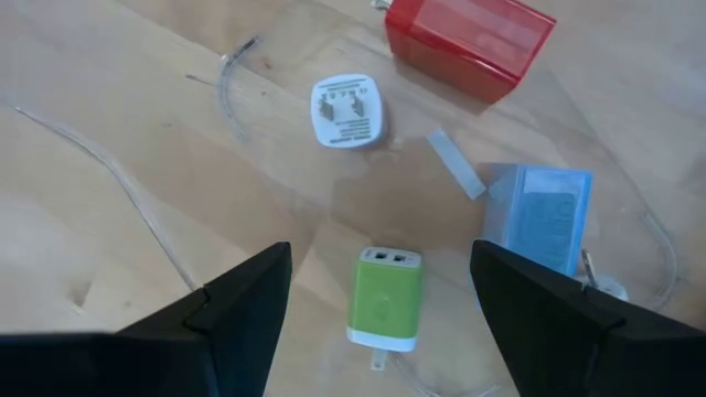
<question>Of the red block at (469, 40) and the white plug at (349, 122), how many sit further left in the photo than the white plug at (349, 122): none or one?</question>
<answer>none</answer>
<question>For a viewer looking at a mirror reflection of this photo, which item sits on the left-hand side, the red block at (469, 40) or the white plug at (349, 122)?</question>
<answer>the red block</answer>
